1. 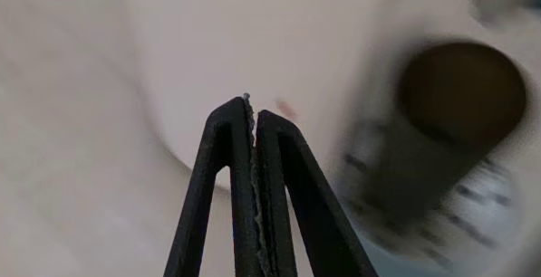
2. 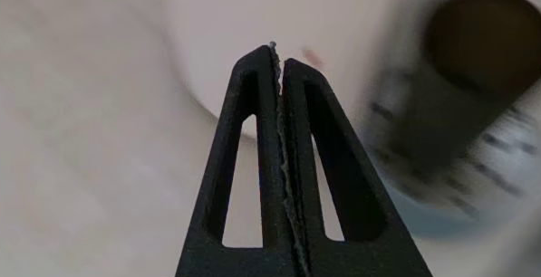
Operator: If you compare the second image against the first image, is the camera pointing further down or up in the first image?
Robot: up
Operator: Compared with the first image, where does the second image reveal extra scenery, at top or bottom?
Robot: bottom
